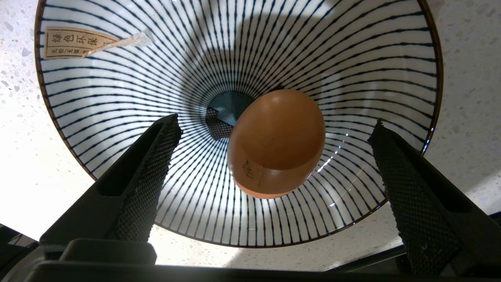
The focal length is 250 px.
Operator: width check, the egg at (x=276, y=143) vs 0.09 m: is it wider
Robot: no
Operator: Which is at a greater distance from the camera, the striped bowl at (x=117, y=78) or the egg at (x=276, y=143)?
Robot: striped bowl
